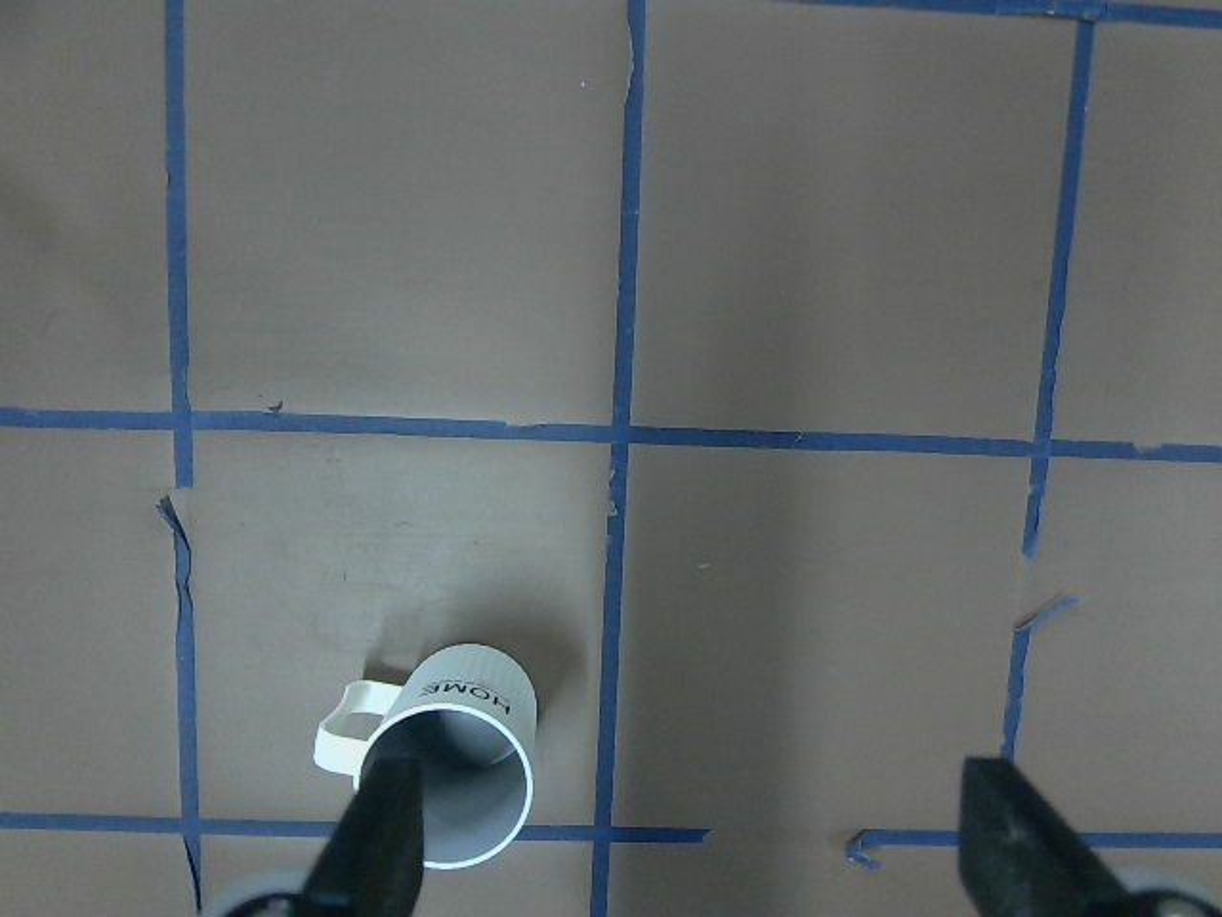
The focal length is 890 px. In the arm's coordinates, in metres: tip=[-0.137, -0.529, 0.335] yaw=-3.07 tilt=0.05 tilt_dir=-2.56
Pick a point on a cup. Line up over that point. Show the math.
Cup: pixel (464, 746)
Spot straight below the gripper: (617, 510)
Error right in the picture ~ -0.091 m
Error up in the picture ~ -0.136 m
Picture right, in the arm's axes = (cos(yaw), sin(yaw)) = (cos(-3.07), sin(-3.07)) = (-0.997, -0.072)
Picture up, in the arm's axes = (-sin(yaw), cos(yaw)) = (0.072, -0.997)
Move = error right * picture right + error up * picture up = -0.091 * (-0.997, -0.072) + (-0.136) * (0.072, -0.997) = (0.081, 0.142) m
Goal = tip + move = (-0.137, -0.529) + (0.081, 0.142) = (-0.056, -0.387) m
Length of the move = sqrt(0.081**2 + 0.142**2) = 0.163 m
Already lined up (within 0.02 m)? 0.163 >= 0.02, so no
